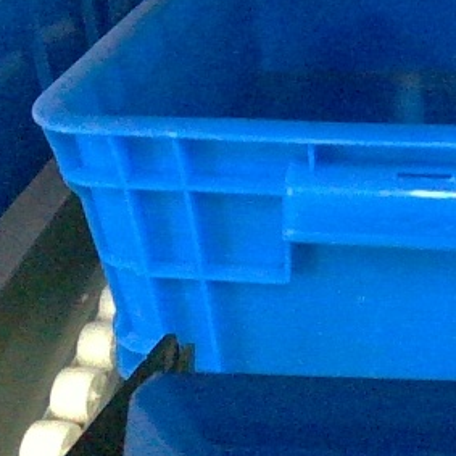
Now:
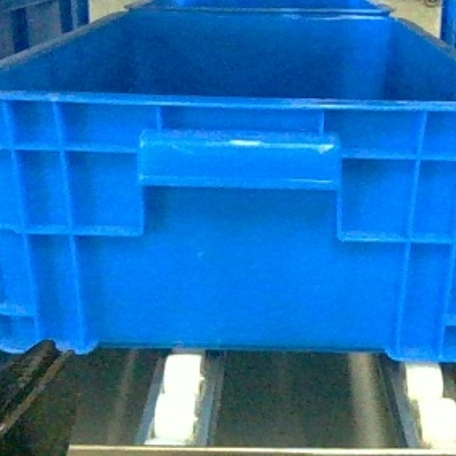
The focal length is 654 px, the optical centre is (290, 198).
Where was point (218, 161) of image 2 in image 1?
[393, 217]
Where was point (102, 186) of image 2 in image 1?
[238, 228]
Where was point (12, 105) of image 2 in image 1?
[121, 140]
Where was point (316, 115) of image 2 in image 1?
out of view
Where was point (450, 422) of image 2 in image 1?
out of view
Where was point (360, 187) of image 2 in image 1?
out of view
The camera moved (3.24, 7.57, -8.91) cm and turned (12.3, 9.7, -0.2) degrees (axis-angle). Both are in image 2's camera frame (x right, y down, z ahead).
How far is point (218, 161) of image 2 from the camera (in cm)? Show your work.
Match in image 1: (393, 217)
Lens distortion: small
With the camera's turn undone = (393, 217) rotated by (-12.3, -9.7, 0.2) degrees = (282, 360)
Disparity in y = 360 - 161 = 199 px
Pixels from centre = 360 - 198 = 162 px
Depth = (focal length * move down - pixels from centre * move ahead) / disparity = (654 * 7.57 - 162 * (-8.91)) / 199 = (4950.78 - (-1443.42)) / 199 = 6394.2 / 199 = 32.1 cm
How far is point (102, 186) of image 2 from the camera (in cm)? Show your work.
Match in image 1: (238, 228)
Lens distortion: small
With the camera's turn undone = (238, 228) rotated by (-12.3, -9.7, 0.2) degrees = (119, 375)
Disparity in y = 375 - 186 = 189 px
Pixels from centre = 375 - 198 = 177 px
Depth = (focal length * move down - pixels from centre * move ahead) / disparity = (654 * 7.57 - 177 * (-8.91)) / 189 = (4950.78 - (-1577.07)) / 189 = 6527.85 / 189 = 34.5 cm
